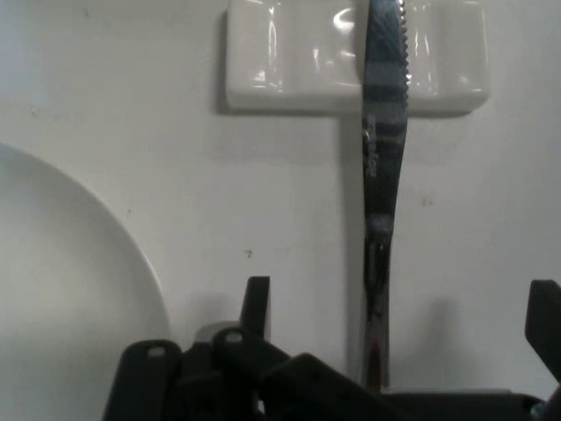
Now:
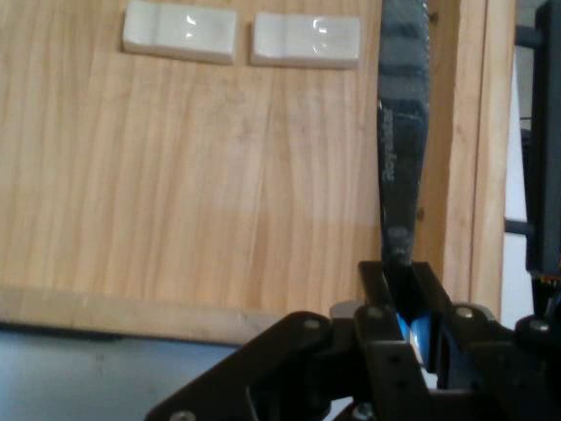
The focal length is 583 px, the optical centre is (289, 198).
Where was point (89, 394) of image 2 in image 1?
out of view
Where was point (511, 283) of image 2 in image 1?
out of view
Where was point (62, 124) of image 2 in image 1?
out of view
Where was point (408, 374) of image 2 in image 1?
on the gripper
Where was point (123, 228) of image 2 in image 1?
out of view
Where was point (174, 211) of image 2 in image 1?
out of view
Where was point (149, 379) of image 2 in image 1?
out of view
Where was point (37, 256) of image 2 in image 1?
out of view
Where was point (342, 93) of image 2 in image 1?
out of view
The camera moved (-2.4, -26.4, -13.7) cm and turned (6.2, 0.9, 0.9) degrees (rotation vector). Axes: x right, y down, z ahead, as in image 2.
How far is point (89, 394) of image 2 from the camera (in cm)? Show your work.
Match in image 1: out of view, so can't triangulate
Depth by eye: about 39.2 cm
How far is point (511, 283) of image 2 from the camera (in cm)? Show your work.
Match in image 1: out of view, so can't triangulate
Depth by eye: about 42.8 cm
